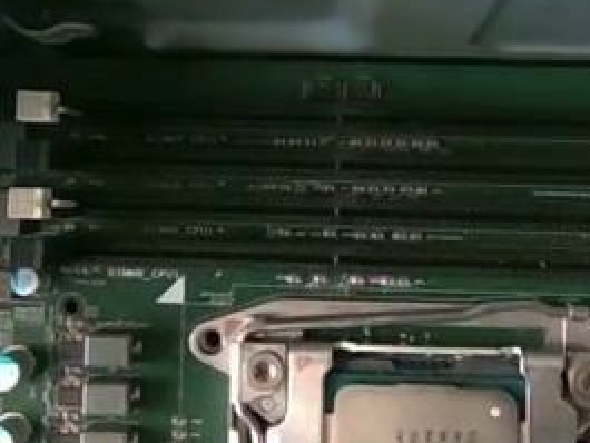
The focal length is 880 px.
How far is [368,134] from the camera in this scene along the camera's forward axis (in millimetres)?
195

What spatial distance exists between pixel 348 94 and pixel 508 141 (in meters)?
0.037

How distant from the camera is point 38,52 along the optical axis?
201 mm

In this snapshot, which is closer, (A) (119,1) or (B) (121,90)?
(A) (119,1)

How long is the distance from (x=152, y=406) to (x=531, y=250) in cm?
9.0

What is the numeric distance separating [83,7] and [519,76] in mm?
95

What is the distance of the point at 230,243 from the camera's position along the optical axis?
0.195 metres

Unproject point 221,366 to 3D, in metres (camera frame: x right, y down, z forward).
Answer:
(-0.016, 0.031, 0.199)

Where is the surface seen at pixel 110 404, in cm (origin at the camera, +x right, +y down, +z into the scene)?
(-3.9, 3.9, 19.5)

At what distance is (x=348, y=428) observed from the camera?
19.0 cm

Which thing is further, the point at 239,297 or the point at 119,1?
the point at 239,297

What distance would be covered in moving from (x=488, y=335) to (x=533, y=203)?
30 millimetres

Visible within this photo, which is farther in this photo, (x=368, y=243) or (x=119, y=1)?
(x=368, y=243)

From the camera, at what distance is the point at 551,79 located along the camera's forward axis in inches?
7.56

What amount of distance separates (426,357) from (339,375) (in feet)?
0.063

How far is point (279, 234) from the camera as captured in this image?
0.198m

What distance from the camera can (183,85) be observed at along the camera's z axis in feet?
0.653

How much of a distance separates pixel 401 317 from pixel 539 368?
3.1cm

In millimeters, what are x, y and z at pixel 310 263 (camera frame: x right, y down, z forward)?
(4, 9, 196)

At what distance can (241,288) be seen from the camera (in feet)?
0.653

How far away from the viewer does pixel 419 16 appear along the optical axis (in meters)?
0.157
